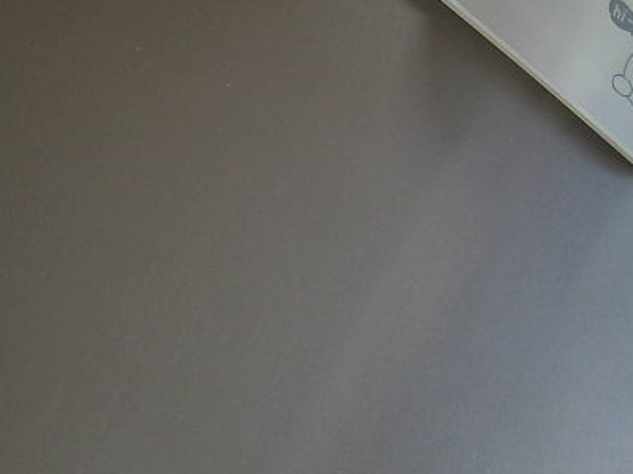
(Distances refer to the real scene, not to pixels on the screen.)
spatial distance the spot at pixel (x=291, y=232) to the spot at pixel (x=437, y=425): 15cm
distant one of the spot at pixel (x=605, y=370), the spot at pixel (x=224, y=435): The spot at pixel (x=605, y=370)
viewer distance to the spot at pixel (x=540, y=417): 49cm
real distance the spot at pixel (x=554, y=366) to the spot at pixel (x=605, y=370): 5cm
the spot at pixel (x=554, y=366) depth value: 49cm
